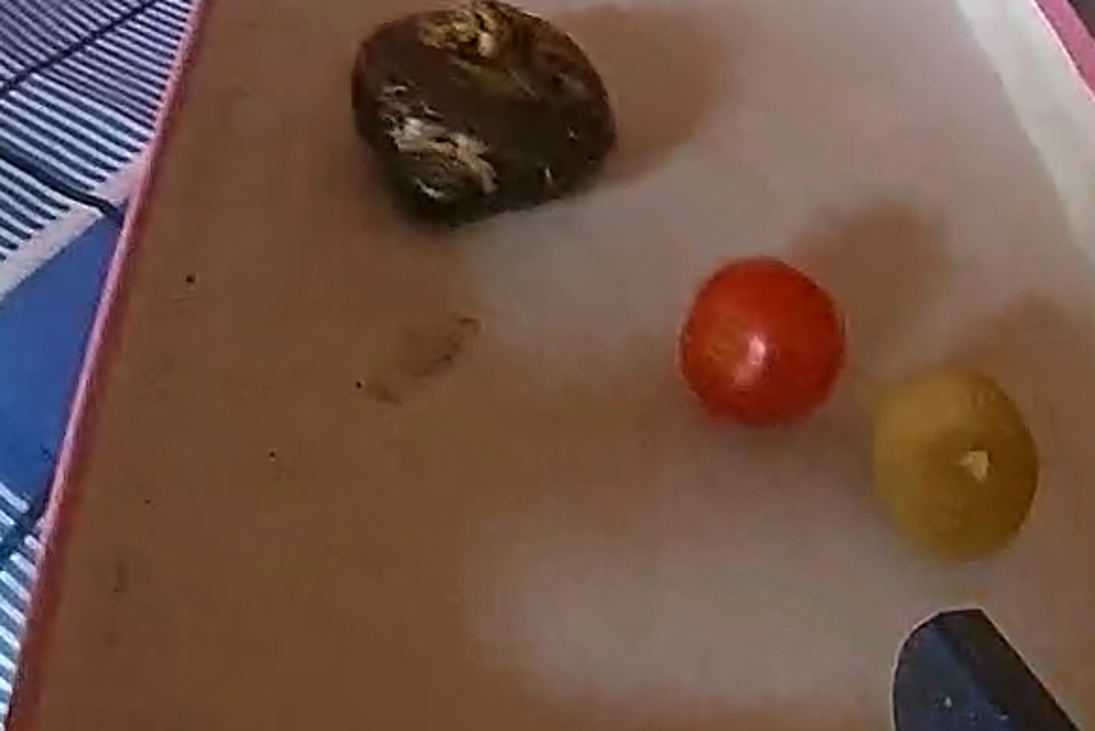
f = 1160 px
Prompt: If a robot wrongly reported which side of the red tomato located at (761,342) the small yellow fruit located at (955,465) is on, what did it report, left or right?
Response: left

Prompt: The small yellow fruit located at (955,465) lands on which side, right or left, if the image is flipped top-to-bottom?
Response: right

